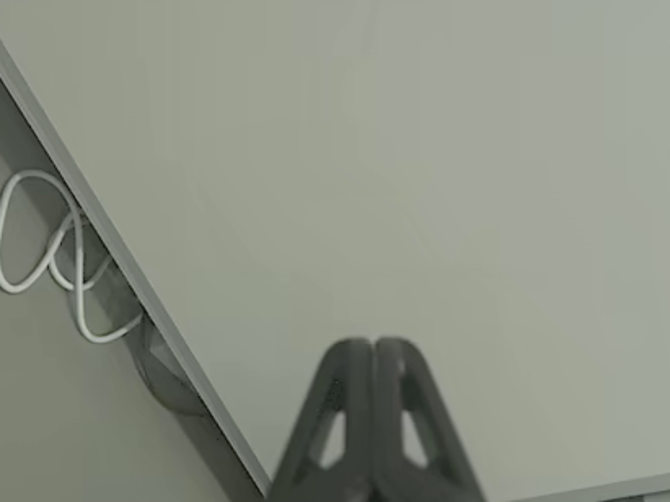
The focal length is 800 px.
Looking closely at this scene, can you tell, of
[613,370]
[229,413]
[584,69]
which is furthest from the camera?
[229,413]

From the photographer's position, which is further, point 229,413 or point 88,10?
point 229,413

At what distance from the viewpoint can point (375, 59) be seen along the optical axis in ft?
2.209

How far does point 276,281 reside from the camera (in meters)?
0.797

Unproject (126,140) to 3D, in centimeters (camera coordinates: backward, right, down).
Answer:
(-75.1, -18.8, -9.9)

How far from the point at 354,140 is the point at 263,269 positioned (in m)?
0.167

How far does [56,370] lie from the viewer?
77.8 centimetres

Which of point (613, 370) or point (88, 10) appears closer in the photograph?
point (88, 10)

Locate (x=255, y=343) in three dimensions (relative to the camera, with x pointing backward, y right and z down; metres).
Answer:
(-0.842, -0.082, 0.098)

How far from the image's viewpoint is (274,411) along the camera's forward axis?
881 millimetres

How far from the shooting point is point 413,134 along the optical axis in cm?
69.9

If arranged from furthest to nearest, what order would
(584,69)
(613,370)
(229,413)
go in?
(229,413)
(613,370)
(584,69)

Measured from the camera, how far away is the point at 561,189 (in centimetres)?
69.8

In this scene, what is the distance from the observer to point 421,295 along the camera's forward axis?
77.8 centimetres

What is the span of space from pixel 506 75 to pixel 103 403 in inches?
20.12

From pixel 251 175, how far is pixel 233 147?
0.030 m

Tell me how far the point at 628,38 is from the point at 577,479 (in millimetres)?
485

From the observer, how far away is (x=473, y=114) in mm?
680

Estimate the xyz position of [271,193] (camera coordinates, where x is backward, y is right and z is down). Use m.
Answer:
(-0.750, -0.057, -0.053)

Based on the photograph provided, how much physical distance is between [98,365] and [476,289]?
39.8 centimetres

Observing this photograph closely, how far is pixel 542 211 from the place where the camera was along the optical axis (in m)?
0.712

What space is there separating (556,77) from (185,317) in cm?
44.0
